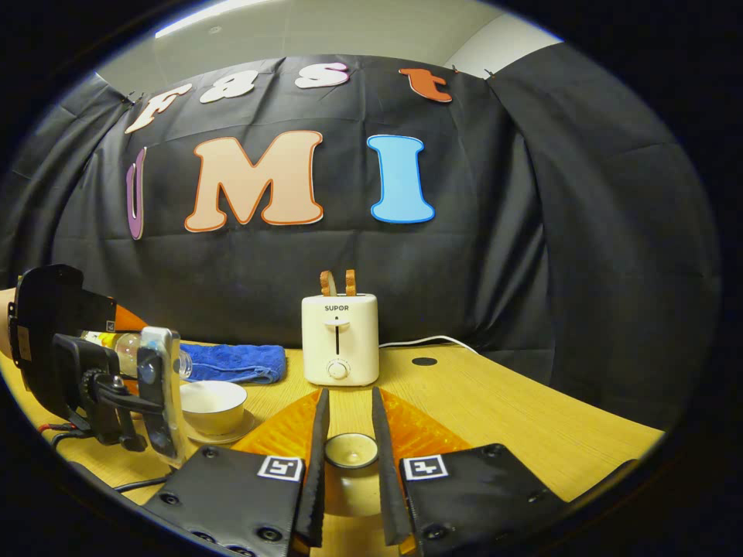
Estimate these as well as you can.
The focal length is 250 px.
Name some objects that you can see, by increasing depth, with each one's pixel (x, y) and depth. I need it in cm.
1. beige ceramic cup: [212, 408]; 20.1 cm
2. white toaster: [340, 333]; 38.7 cm
3. blue towel: [234, 363]; 41.4 cm
4. colorful letter cutout: [285, 166]; 58.2 cm
5. colorful letter cutout: [402, 201]; 61.5 cm

